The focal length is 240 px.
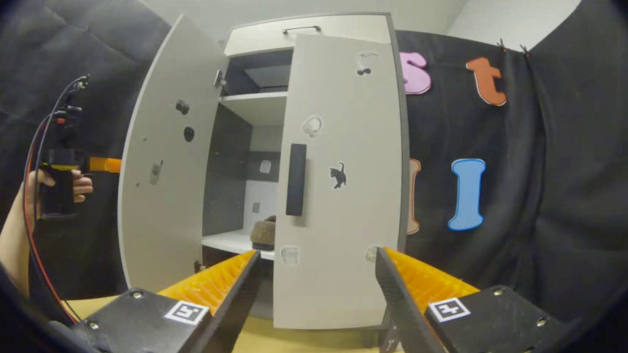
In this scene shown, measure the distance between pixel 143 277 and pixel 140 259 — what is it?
4.8cm

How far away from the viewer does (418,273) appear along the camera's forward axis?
0.374 ft

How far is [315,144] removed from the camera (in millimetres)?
464

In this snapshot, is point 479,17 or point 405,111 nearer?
point 405,111

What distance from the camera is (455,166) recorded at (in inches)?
30.32

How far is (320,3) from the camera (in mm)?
1477

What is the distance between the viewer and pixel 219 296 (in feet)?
0.309

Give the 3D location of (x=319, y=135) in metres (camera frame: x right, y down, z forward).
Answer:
(0.010, -0.094, 0.466)

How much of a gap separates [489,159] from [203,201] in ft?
3.404

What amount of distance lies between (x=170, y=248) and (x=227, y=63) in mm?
630

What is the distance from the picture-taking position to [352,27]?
21.53 inches

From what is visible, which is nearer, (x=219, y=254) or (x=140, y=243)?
(x=140, y=243)

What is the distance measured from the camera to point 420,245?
785 mm

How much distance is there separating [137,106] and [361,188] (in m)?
0.494

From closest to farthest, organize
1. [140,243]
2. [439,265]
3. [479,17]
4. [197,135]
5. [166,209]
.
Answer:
[140,243], [166,209], [197,135], [439,265], [479,17]

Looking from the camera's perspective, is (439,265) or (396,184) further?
(439,265)

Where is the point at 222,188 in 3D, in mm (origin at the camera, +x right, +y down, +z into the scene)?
(-291, 46, 698)

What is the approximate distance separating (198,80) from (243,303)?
1.968ft

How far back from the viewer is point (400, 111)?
48.6 centimetres

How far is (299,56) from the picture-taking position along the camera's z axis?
0.472 m

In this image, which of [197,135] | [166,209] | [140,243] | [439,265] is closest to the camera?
[140,243]

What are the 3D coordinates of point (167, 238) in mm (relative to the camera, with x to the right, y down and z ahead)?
(-332, 167, 437)

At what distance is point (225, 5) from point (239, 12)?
164 mm
